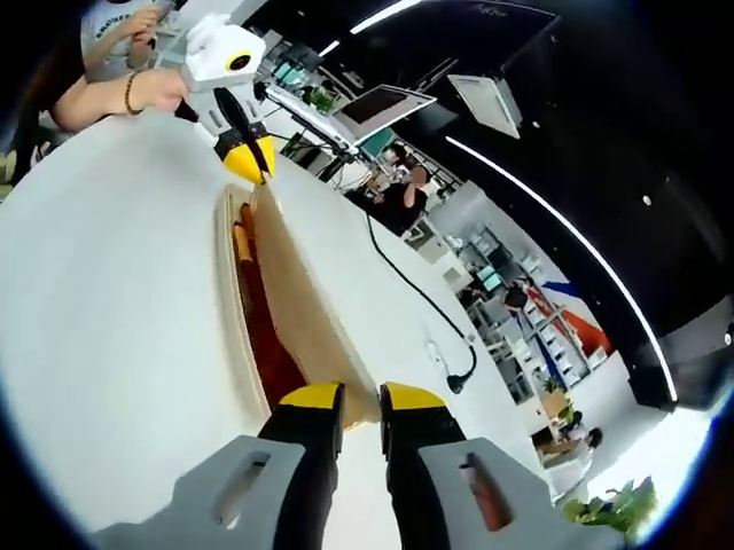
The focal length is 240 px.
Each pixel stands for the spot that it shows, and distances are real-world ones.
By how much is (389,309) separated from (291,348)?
243 mm

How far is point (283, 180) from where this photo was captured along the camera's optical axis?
40.5 centimetres

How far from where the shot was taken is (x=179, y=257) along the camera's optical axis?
14.5 centimetres

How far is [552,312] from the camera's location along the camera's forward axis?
3.50 meters

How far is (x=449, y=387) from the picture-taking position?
35.2cm

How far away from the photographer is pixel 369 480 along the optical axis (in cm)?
13.7

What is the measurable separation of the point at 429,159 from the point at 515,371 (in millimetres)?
4572

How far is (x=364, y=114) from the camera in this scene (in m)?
0.58

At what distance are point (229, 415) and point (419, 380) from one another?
0.25 metres

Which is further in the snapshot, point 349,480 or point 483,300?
point 483,300

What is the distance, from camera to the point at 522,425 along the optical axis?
1.873ft

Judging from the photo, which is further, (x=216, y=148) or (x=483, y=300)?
(x=483, y=300)

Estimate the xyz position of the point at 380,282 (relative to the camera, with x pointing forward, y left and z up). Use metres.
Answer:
(0.430, -0.030, -0.015)

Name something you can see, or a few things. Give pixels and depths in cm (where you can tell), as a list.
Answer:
- cable (459, 378)
- case (301, 315): 15.4 cm

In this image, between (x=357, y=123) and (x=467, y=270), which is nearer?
(x=357, y=123)

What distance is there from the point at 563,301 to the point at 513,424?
14.678 ft

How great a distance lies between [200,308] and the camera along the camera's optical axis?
138 mm

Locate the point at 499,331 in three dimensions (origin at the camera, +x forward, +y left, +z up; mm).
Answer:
(3411, -2201, -932)
